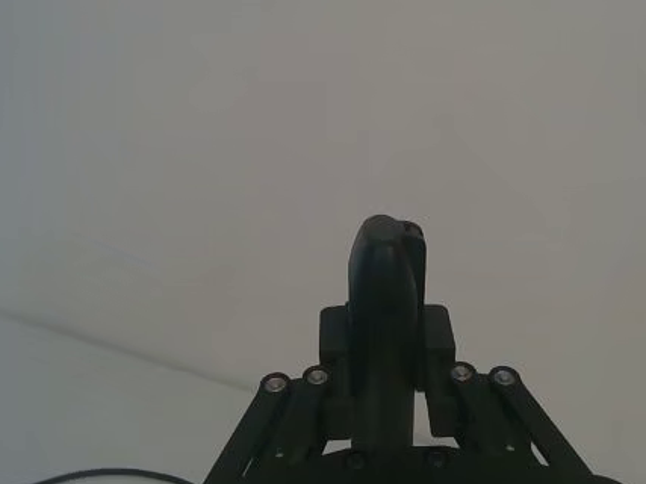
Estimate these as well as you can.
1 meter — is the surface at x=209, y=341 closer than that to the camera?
Yep
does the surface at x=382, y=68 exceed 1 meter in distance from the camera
Nope
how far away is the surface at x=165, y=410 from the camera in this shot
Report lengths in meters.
0.584
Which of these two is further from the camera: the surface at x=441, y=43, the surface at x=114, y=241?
surface at x=114, y=241
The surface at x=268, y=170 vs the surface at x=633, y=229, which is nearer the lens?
surface at x=633, y=229
